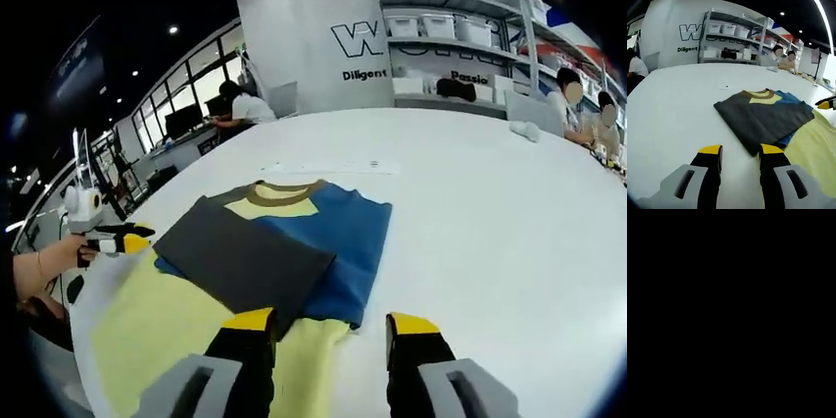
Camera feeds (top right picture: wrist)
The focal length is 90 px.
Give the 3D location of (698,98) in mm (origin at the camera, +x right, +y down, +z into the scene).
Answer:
(-95, -17, 256)

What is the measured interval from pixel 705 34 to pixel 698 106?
1814 mm

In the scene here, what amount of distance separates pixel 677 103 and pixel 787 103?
13.44 inches

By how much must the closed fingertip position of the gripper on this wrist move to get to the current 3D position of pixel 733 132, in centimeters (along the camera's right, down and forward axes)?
(-0.7, 0.1, 4.3)

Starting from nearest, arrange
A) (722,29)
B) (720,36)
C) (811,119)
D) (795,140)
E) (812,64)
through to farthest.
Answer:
(795,140)
(811,119)
(722,29)
(720,36)
(812,64)

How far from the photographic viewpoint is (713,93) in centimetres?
29.1

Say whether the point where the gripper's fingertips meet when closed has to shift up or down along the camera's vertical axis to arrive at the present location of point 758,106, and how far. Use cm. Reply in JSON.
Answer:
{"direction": "up", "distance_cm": 4.4}

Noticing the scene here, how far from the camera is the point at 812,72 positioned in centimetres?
301.2

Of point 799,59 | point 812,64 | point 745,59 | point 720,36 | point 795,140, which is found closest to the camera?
point 795,140

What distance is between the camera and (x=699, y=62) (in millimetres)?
2150

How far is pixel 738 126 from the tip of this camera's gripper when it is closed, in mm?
53

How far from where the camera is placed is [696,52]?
198.9cm

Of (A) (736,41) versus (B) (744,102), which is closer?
(B) (744,102)

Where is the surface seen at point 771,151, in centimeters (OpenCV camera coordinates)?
(4.0, 4.9, 8.0)

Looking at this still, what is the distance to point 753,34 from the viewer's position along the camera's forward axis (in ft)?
7.573

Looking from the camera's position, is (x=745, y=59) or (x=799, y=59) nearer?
(x=745, y=59)

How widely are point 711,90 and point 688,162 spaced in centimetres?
24.4

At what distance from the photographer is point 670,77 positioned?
1.328 ft

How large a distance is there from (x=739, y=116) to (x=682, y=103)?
0.513ft

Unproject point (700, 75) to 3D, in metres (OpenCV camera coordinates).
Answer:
(-0.161, -0.148, 0.445)

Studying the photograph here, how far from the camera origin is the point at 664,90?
0.914ft

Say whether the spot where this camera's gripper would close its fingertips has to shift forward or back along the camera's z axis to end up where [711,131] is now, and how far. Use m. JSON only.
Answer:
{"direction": "forward", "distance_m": 0.040}

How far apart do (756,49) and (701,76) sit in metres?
2.970

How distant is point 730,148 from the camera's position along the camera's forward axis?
0.449 ft

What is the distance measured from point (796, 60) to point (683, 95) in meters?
4.881

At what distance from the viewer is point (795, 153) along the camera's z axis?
120 mm

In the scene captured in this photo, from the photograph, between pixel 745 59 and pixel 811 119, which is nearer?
pixel 811 119
